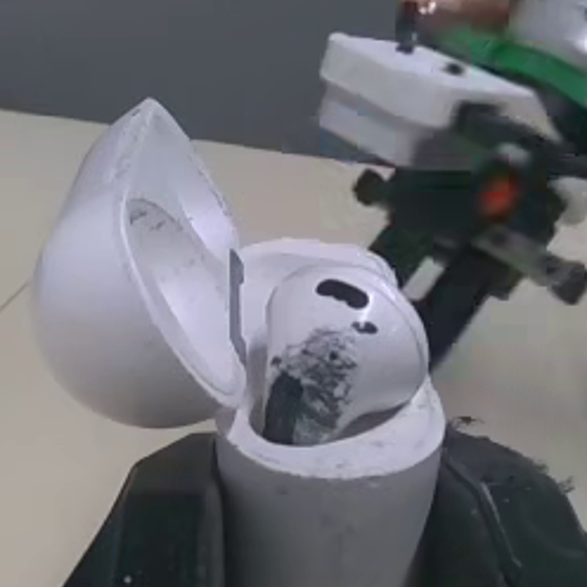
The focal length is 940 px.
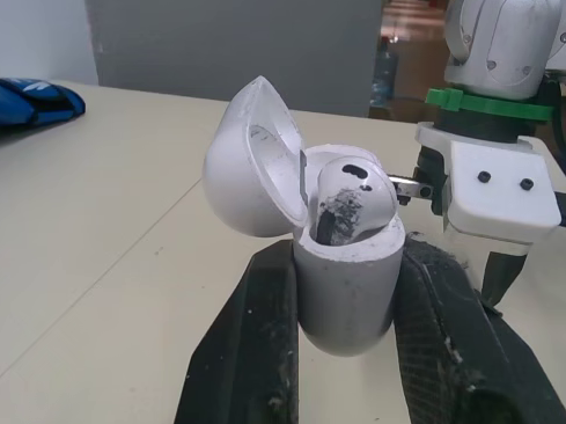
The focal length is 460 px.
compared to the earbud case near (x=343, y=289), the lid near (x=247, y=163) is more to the left in this shot.
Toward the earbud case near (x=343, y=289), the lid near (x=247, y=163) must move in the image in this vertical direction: down.
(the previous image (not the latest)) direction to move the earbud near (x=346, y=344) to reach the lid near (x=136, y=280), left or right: left
